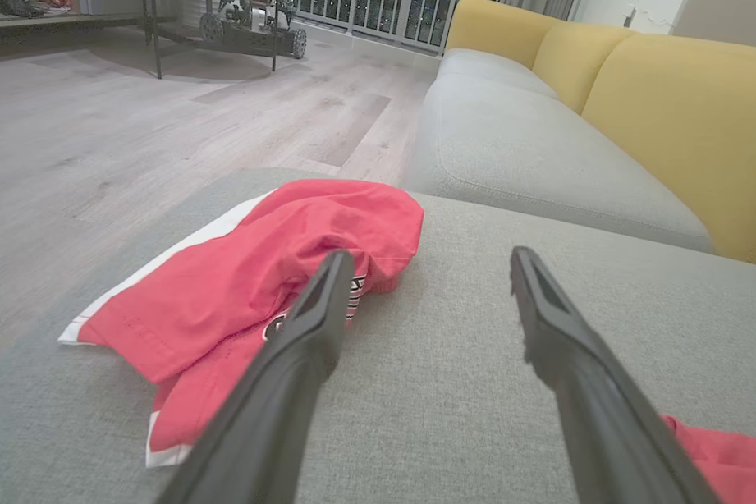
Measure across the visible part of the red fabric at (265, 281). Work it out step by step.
Actual span ≈ 21.4 cm
Opposite edges: (145, 375), (388, 186)
Span in the image = sqrt((388 - 145)^2 + (375 - 186)^2) = 308 px
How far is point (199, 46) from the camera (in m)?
2.22
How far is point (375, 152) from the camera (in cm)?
160.8
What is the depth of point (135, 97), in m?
1.53
